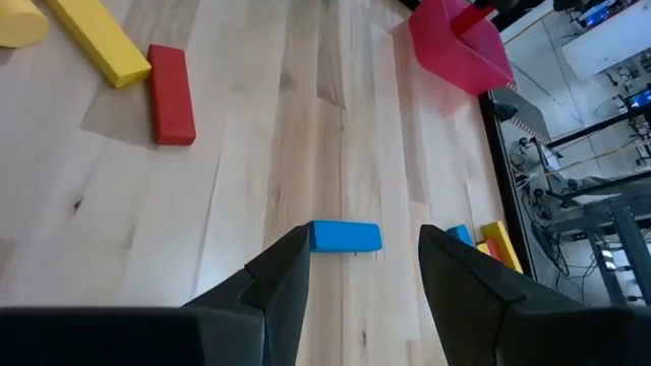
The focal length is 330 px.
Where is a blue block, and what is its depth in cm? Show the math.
Location: (338, 237)
Endpoints: (345, 222), (345, 251)
Apparent size = 251 − 222 = 29 px
Real size ≈ 2.6 cm
Distance = focal length × real size ÷ apparent size = 330 × 2.6 ÷ 29 = 29.6 cm
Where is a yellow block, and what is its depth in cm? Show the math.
Location: (86, 18)
Endpoints: (84, 48), (116, 22)
Apparent size = √((116 − 84)² + (48 − 22)²) = 41 px
Real size ≈ 2.8 cm
Distance = focal length × real size ÷ apparent size = 330 × 2.8 ÷ 41 = 22.5 cm
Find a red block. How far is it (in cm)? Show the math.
Location: (175, 132)
Endpoints: (152, 96), (189, 93)
Apparent size = √((189 − 152)² + (96 − 93)²) = 37 px
Real size ≈ 2.5 cm
Distance = focal length × real size ÷ apparent size = 330 × 2.5 ÷ 37 = 22.3 cm
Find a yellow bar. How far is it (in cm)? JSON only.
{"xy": [493, 230], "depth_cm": 44.7}
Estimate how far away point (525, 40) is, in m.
3.997
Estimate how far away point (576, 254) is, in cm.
262.2
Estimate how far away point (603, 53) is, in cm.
390.3
